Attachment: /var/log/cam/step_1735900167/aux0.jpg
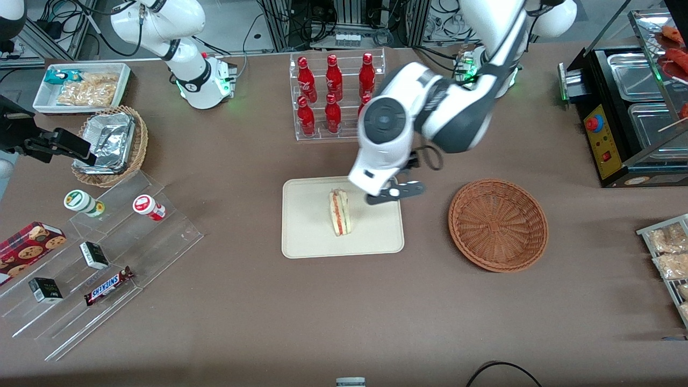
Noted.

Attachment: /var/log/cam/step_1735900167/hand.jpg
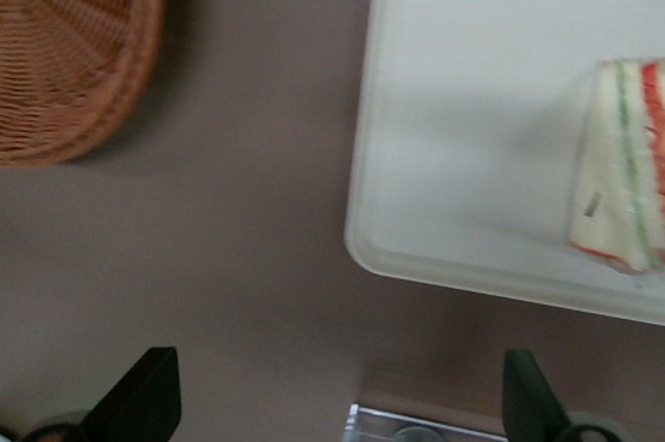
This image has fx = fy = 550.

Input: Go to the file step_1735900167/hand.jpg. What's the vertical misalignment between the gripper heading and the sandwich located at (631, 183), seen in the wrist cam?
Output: 10 mm up
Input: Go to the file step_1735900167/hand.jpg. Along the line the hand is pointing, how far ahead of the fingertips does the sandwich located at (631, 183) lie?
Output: 236 mm
